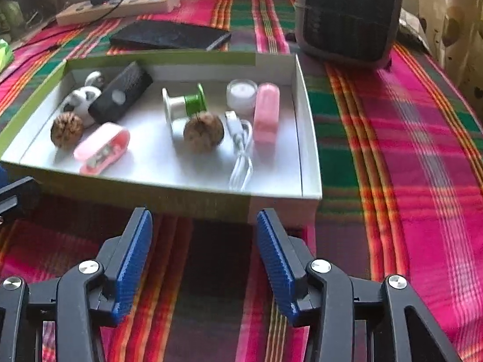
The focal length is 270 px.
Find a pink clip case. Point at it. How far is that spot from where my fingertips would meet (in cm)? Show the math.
Where the fingertips would meet: pixel (204, 221), depth ≈ 12.9 cm
Pink clip case: pixel (107, 142), depth ≈ 18.5 cm
Ahead = object depth − fingertip depth = 18.5 − 12.9 = 5.6 cm
Right of the fingertips ≈ -6.9 cm
Down from the fingertips ≈ -3.9 cm
Total distance = √(ahead² + right² + down²) = √(5.6² + (-6.9)² + (-3.9)²) = 9.7 cm
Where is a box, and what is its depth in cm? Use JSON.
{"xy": [158, 174], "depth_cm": 18.8}
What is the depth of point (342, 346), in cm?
4.4
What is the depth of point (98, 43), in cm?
36.5
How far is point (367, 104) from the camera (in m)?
0.225
